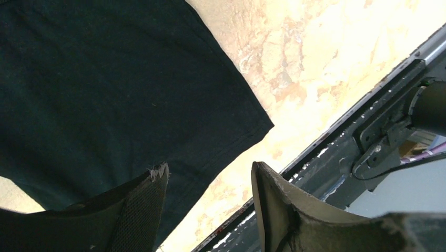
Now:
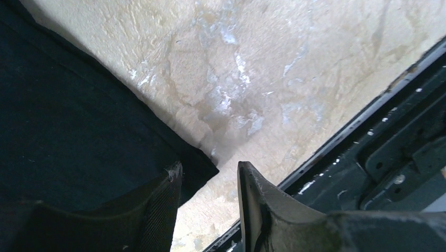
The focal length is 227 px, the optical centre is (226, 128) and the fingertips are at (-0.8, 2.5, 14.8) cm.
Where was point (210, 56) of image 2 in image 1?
[286, 49]
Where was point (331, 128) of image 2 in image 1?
[341, 110]
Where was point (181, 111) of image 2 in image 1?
[261, 84]
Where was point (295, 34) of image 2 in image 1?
[334, 44]
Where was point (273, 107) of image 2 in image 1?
[313, 90]
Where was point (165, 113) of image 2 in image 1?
[252, 83]
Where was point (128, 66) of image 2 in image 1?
[238, 46]
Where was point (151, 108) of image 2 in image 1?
[245, 78]
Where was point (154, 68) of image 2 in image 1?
[253, 51]
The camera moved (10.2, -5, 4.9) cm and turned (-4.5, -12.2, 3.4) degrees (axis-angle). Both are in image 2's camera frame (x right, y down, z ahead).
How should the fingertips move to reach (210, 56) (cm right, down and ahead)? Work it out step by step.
Match in image 1: (286, 49)
Lens distortion: small
Corrected for the turn = (286, 49) rotated by (4.5, 12.2, -3.4) degrees = (339, 15)
Parallax in x = 339 - 210 = 129 px
Pixels from centre = 339 - 226 = 113 px
Depth = (focal length * move right - pixels from centre * move ahead) / parallax = (227 * 10.2 - 113 * 4.9) / 129 = (2315.4 - 553.7) / 129 = 1761.7 / 129 = 13.7 cm
Right of the camera = (x - centre x) * depth / focal length = (210 - 226) * 13.7 / 227 = -1.0 cm
Down from the camera = (y - centre y) * depth / focal length = (56 - 128) * 13.7 / 227 = -4.3 cm
From the fingertips = (right, down, depth) - fingertips = (-1.0, -4.3, 13.7) - (-0.8, 2.5, 14.8) = (-0.2, -6.8, -1.1) cm
Between the fingers? no
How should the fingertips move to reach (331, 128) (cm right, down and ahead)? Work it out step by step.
Match in image 1: (341, 110)
Lens distortion: small
Corrected for the turn = (341, 110) rotated by (4.5, 12.2, -3.4) degrees = (410, 78)
Parallax in x = 410 - 331 = 79 px
Pixels from centre = 410 - 226 = 184 px
Depth = (focal length * move right - pixels from centre * move ahead) / parallax = (227 * 10.2 - 184 * 4.9) / 79 = (2315.4 - 901.6) / 79 = 1413.8 / 79 = 17.9 cm
Right of the camera = (x - centre x) * depth / focal length = (331 - 226) * 17.9 / 227 = 8.3 cm
Down from the camera = (y - centre y) * depth / focal length = (128 - 128) * 17.9 / 227 = 0.0 cm
From the fingertips = (right, down, depth) - fingertips = (8.3, 0.0, 17.9) - (-0.8, 2.5, 14.8) = (9.1, -2.5, 3.1) cm
Between the fingers? no
